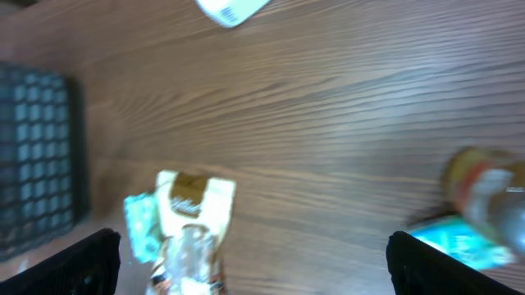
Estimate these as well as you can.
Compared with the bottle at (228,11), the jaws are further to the right in the image.
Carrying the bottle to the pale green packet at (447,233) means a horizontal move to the right in the frame.
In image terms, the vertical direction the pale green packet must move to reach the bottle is up.
